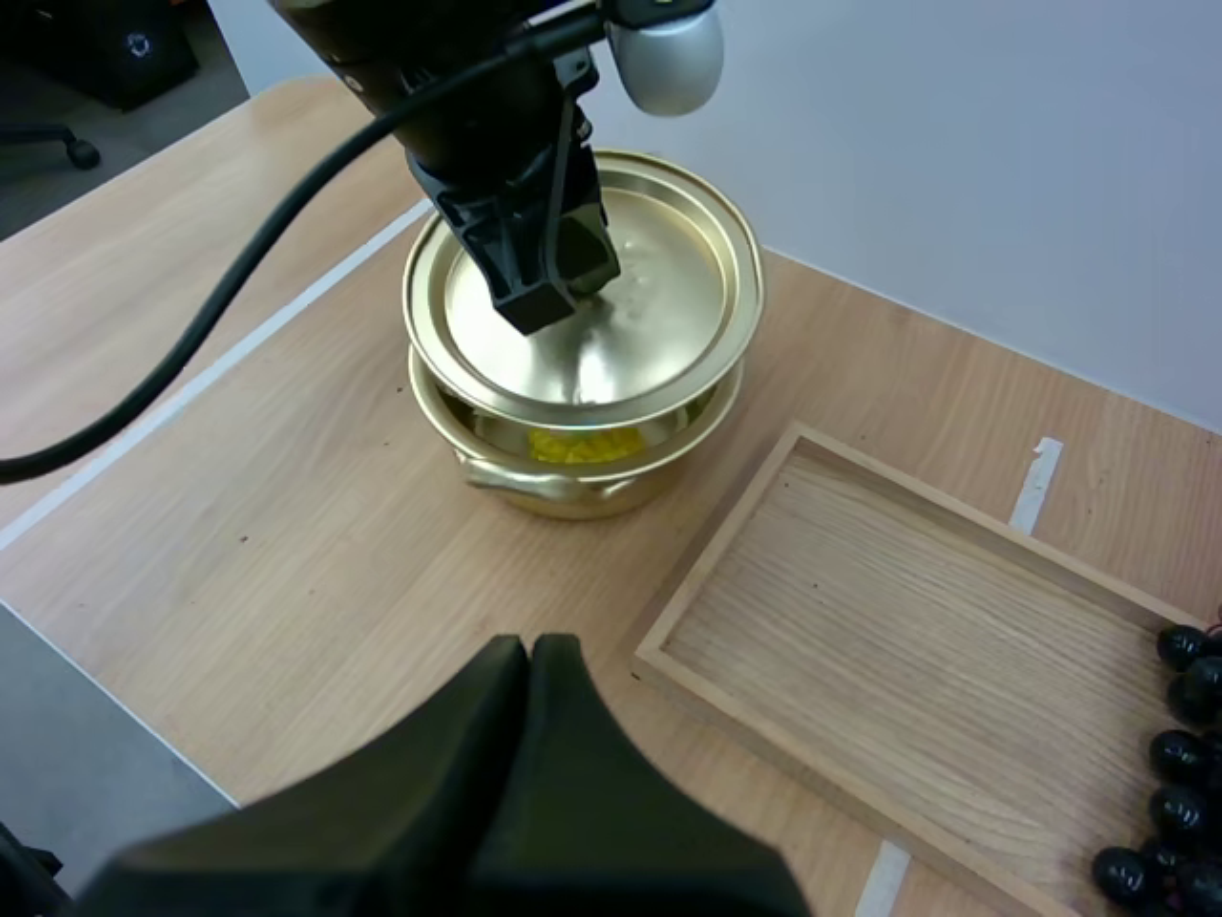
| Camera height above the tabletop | 34.0 cm. |
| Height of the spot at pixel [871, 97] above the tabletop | 12.3 cm. |
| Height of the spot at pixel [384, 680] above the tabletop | 0.0 cm. |
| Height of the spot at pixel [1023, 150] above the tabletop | 12.1 cm. |
